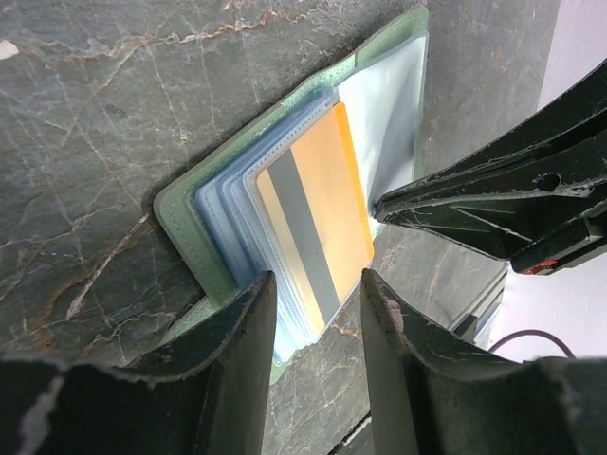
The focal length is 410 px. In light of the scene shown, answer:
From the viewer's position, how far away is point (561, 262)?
0.205 m

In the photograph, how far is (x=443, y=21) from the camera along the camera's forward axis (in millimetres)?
243

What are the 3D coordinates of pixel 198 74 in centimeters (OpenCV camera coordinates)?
(-3.0, -4.4, 12.0)

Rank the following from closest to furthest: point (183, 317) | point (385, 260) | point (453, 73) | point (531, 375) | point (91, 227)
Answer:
point (531, 375) → point (91, 227) → point (183, 317) → point (385, 260) → point (453, 73)

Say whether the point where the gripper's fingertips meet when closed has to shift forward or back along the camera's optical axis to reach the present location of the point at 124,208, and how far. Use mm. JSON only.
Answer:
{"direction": "back", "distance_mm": 38}

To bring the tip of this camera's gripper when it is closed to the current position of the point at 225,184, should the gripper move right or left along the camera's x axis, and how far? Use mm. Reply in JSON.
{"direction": "left", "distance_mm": 29}

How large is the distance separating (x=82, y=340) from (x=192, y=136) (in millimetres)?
64

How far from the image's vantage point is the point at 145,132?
0.111 metres

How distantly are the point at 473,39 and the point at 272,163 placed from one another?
0.238m

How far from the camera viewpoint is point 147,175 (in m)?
0.114

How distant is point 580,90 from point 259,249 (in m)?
0.154

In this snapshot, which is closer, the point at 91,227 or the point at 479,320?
the point at 91,227

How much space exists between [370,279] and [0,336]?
97mm

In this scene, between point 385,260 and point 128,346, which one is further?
point 385,260

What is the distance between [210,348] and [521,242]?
18.9 centimetres

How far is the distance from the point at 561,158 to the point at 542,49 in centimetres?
42.8

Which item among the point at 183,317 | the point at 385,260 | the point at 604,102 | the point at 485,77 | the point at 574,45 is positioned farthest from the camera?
the point at 574,45

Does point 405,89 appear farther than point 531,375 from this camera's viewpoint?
Yes

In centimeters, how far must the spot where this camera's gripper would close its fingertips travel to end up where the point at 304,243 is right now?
1.7

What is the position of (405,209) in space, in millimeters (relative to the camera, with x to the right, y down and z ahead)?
(52, -9, 206)

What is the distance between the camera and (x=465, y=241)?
0.724ft

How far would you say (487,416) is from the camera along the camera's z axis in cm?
4.2

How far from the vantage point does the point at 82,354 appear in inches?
4.38

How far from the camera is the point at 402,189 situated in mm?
208

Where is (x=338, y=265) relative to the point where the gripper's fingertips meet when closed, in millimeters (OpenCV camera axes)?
(10, -2, 32)

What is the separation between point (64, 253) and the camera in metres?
0.102

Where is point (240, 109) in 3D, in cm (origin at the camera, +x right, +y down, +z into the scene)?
(-2.0, -3.9, 13.5)
